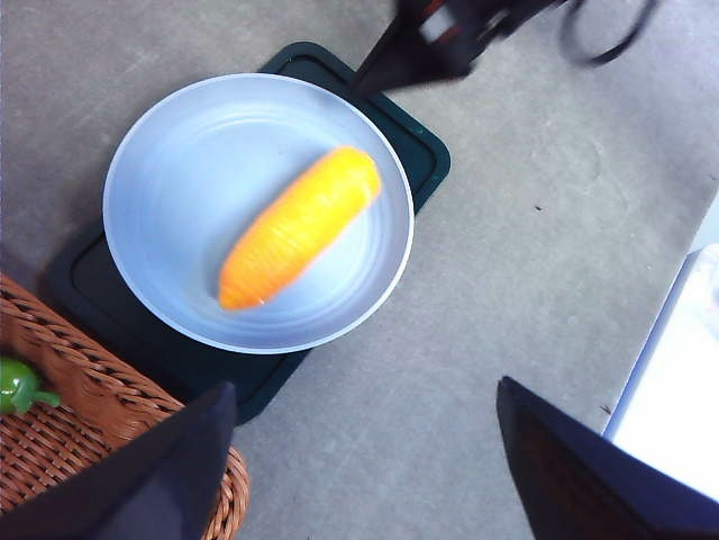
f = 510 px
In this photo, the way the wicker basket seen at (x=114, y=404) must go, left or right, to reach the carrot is right.
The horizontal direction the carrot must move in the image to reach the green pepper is left.
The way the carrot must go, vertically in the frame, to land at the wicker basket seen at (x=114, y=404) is down.
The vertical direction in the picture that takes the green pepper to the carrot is up.
